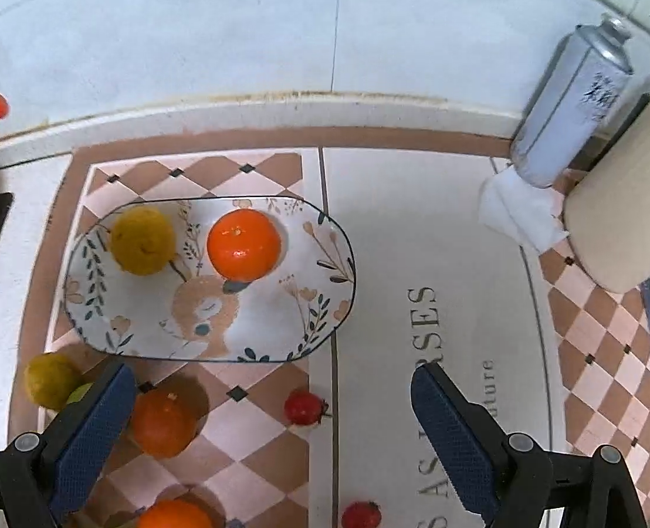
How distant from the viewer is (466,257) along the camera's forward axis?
37.0cm

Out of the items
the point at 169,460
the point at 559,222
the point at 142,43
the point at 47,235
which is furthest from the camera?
the point at 559,222

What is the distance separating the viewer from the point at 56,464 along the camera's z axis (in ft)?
0.178

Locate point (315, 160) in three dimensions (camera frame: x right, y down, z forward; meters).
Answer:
(-0.009, -0.119, 0.408)

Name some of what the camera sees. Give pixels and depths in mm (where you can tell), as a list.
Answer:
- orange (244, 244): 294 mm
- floral oval plate (322, 295): 328 mm
- beige block (639, 202)
- spray can (568, 102)
- yellow citrus (141, 240): 279 mm

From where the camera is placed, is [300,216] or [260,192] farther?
[260,192]

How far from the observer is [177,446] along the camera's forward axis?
0.237 meters

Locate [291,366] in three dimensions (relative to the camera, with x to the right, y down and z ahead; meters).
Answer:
(-0.028, 0.090, 0.310)

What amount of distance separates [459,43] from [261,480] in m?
0.477

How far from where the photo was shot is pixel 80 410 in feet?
0.242

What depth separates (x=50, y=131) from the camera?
359 millimetres

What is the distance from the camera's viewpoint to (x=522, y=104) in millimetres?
409

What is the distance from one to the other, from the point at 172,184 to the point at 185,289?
136 mm

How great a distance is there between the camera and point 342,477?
272 millimetres

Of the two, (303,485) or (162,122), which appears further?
(162,122)

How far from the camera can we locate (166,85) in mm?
355

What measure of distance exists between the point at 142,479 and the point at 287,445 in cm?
13.7

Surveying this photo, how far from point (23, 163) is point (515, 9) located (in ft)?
2.235
